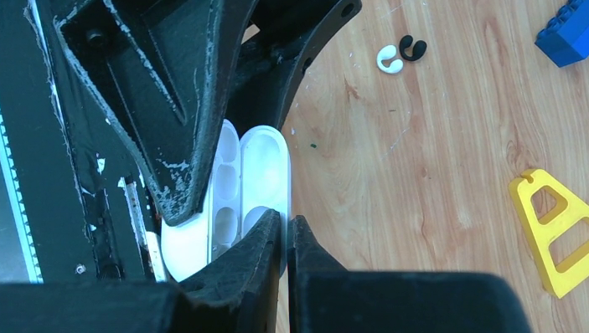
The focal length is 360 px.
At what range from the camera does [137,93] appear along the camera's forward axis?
13.2 centimetres

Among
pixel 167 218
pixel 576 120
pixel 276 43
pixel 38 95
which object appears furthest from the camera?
pixel 576 120

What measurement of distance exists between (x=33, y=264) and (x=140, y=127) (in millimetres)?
314

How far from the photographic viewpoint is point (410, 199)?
0.367 meters

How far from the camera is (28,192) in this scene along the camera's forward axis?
347 mm

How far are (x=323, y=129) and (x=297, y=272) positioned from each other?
0.287m

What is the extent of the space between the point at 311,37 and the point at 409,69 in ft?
0.763

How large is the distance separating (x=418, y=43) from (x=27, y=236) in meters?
0.426

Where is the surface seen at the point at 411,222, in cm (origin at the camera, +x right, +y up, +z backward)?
(12.1, -5.8, -36.7)

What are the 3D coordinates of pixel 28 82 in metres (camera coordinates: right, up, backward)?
(-0.254, 0.080, -0.346)

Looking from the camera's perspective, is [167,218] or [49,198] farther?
[49,198]

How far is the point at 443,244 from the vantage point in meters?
0.369

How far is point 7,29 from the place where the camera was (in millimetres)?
344

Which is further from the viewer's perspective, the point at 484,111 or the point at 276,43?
the point at 484,111

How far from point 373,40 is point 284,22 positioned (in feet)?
0.722

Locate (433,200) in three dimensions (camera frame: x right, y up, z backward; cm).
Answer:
(14.4, -3.5, -36.8)

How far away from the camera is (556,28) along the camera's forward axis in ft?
1.129

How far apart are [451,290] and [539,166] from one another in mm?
419

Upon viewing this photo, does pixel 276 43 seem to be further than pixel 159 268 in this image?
No

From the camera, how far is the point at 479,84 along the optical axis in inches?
14.51

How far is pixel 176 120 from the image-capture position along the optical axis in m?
0.126

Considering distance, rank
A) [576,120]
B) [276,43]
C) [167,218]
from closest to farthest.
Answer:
[167,218], [276,43], [576,120]

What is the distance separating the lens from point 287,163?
5.79 inches
